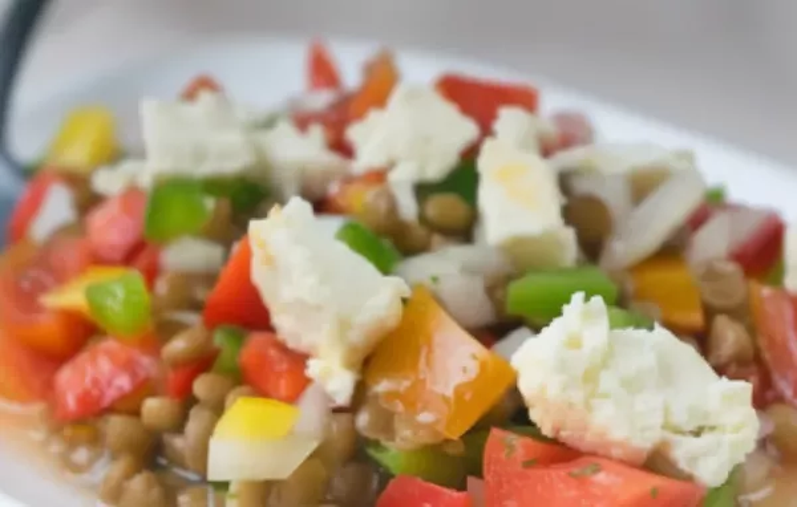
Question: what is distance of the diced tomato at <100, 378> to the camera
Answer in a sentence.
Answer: Looking through the camera, the diced tomato at <100, 378> is about 215 mm away.

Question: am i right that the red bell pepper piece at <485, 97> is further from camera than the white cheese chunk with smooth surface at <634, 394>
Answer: Yep.

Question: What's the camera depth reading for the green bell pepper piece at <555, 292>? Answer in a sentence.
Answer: The picture puts the green bell pepper piece at <555, 292> at a depth of 205 mm.

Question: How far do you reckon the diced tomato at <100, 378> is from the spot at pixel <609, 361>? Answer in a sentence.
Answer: The distance separating the diced tomato at <100, 378> and the spot at pixel <609, 361> is roughly 70 mm.

